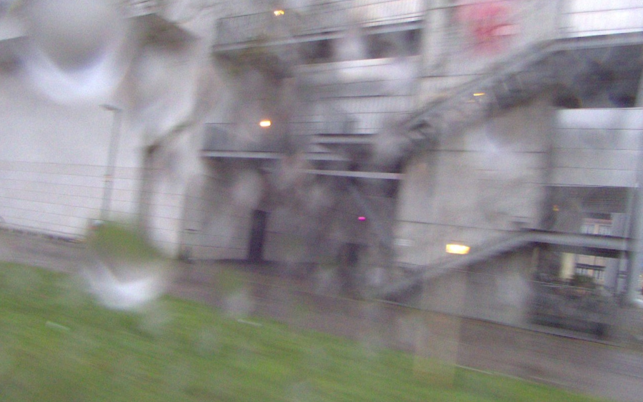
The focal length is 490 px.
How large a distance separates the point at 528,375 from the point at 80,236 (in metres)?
19.6

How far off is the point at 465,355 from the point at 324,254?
2206cm

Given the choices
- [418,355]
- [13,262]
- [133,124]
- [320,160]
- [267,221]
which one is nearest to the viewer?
[418,355]

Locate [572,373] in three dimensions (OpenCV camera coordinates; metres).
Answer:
(3.71, 2.46, 7.26)

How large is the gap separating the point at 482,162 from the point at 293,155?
6.53 meters

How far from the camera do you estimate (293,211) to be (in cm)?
2624

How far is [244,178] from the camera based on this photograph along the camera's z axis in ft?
73.7

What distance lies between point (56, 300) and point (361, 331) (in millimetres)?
4892

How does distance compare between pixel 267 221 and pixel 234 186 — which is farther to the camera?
pixel 267 221

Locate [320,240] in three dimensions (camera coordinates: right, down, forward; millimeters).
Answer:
(-71, 2259, 29000)

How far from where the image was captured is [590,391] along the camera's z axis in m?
5.93

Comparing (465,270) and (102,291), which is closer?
(102,291)

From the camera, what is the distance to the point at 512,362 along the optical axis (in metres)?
7.57

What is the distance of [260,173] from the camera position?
23.2 meters

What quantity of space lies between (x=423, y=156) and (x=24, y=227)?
19323mm

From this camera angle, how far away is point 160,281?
11903 mm

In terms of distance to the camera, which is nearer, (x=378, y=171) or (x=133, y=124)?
(x=378, y=171)

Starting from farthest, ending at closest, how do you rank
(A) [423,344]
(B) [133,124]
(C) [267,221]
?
1. (C) [267,221]
2. (B) [133,124]
3. (A) [423,344]

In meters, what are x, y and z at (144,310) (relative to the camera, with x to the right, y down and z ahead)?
(-2.63, 1.56, 7.12)

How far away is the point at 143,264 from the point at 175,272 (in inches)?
289

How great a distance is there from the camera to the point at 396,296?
14.5m

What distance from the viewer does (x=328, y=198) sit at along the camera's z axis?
96.9ft

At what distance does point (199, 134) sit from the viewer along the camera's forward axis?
1977 centimetres
